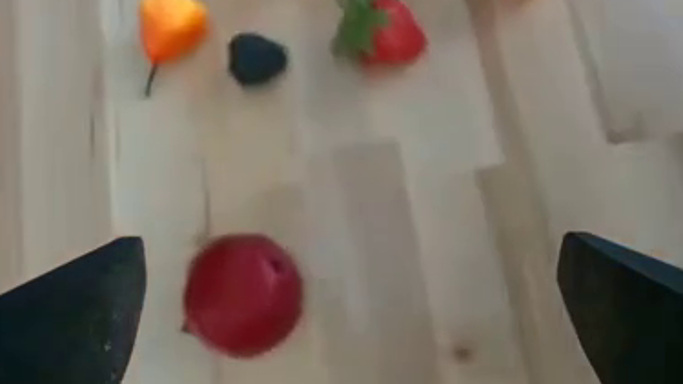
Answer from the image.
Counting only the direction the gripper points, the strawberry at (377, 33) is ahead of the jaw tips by 0.154 m.
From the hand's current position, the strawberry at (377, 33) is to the right.
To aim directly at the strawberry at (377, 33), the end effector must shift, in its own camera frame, up.
